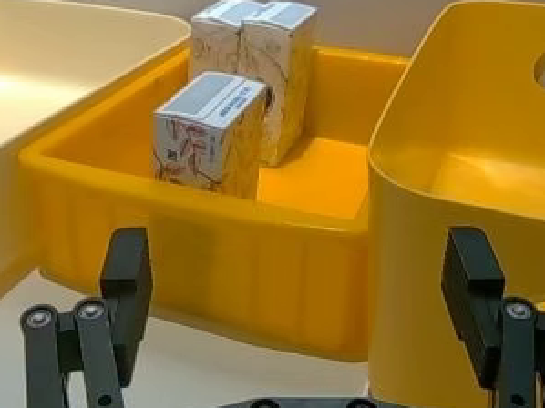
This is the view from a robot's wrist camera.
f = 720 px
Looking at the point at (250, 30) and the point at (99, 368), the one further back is the point at (250, 30).
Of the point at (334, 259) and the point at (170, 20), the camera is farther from the point at (170, 20).
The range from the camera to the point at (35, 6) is 0.591 meters.
